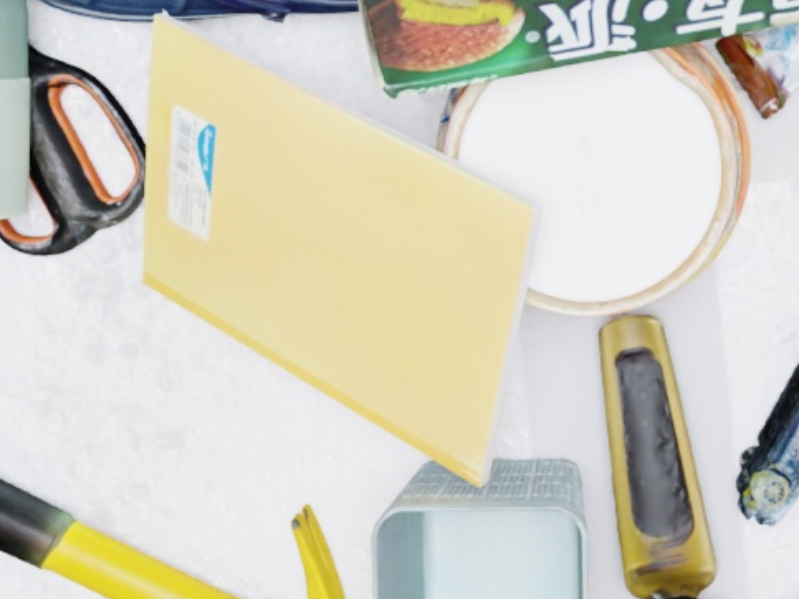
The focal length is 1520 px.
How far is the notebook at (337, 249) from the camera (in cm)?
65.6
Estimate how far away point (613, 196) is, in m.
0.615
